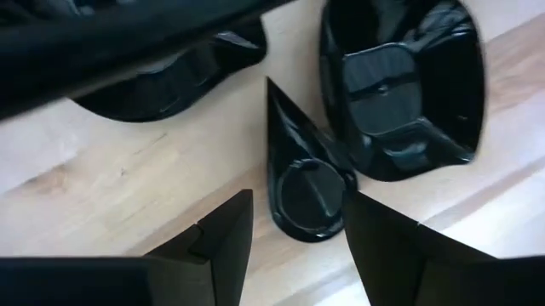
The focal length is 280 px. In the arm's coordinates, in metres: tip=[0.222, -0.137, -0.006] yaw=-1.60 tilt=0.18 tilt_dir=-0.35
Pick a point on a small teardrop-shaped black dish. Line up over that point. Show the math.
Small teardrop-shaped black dish: at (300, 184)
Going straight down, the gripper lands at: (291, 182)
Error right in the picture ≈ 0.005 m
Error up in the picture ≈ -0.001 m
Picture right, in the arm's axes = (cos(yaw), sin(yaw)) = (cos(-1.60), sin(-1.60)) = (-0.029, -1.000)
Picture up, in the arm's axes = (-sin(yaw), cos(yaw)) = (1.000, -0.029)
Move = error right × picture right + error up × picture up = 0.005 × (-0.029, -1.000) + (-0.001) × (1.000, -0.029) = (-0.001, -0.005) m
Goal = tip + move = (0.222, -0.137) + (-0.001, -0.005) = (0.221, -0.142) m
Distance to move = √((-0.001)² + (-0.005)²) = 0.005 m
Already lined up (within 0.02 m)? 0.005 < 0.02, so yes
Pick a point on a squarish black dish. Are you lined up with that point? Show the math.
Squarish black dish: at (400, 89)
Going straight down, the gripper lands at: (291, 182)
Error right in the picture ≈ 0.054 m
Error up in the picture ≈ 0.047 m
Picture right, in the arm's axes = (cos(yaw), sin(yaw)) = (cos(-1.60), sin(-1.60)) = (-0.029, -1.000)
Picture up, in the arm's axes = (-sin(yaw), cos(yaw)) = (1.000, -0.029)
Move = error right × picture right + error up × picture up = 0.054 × (-0.029, -1.000) + 0.047 × (1.000, -0.029) = (0.045, -0.055) m
Goal = tip + move = (0.222, -0.137) + (0.045, -0.055) = (0.267, -0.192) m
Distance to move = √(0.045² + (-0.055)²) = 0.071 m
Lined up (within 0.02 m)? 0.071 ≥ 0.02, so no
